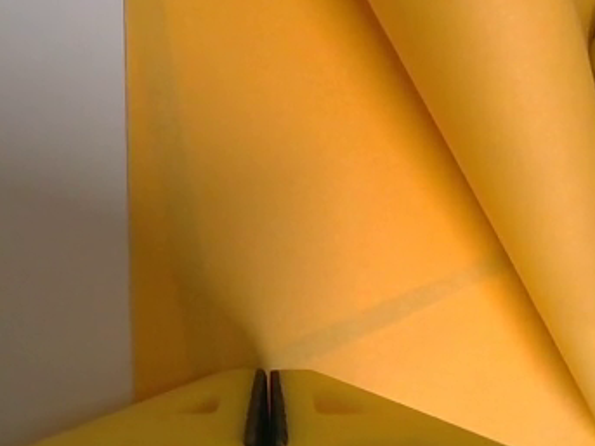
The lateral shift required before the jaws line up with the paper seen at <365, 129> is 0.6 in right.
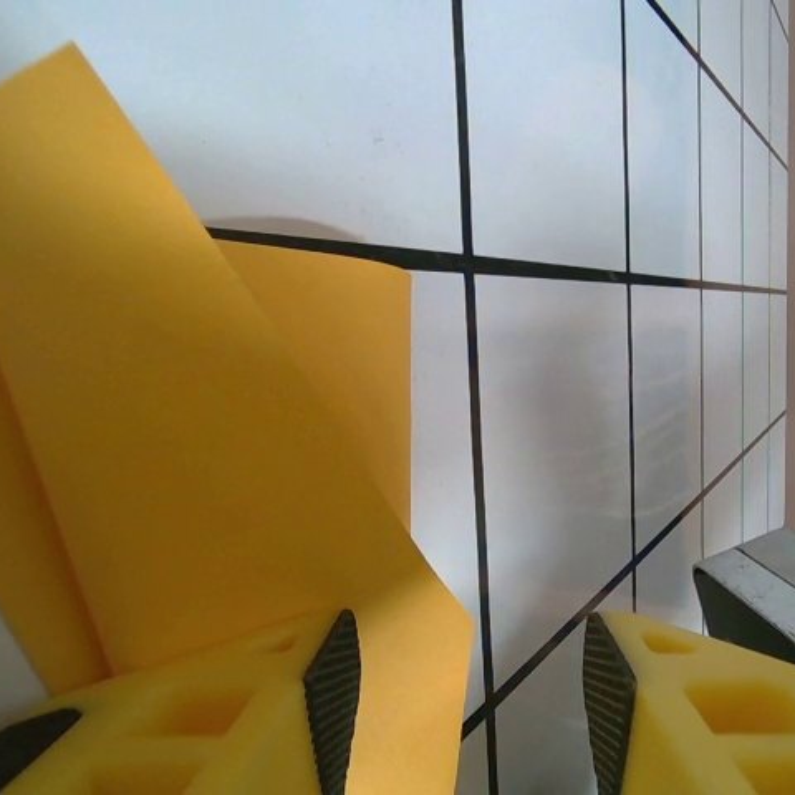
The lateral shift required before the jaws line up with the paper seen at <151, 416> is 1.5 in left.
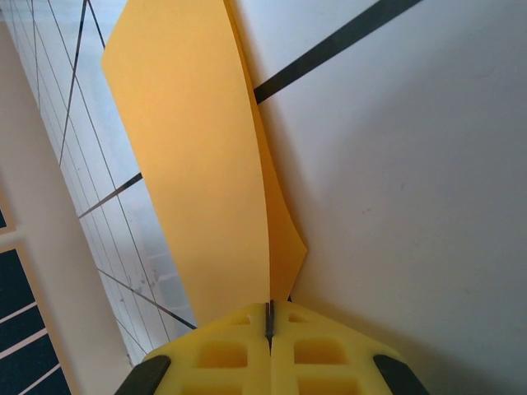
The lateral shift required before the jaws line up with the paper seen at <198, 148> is 1.0 in left.
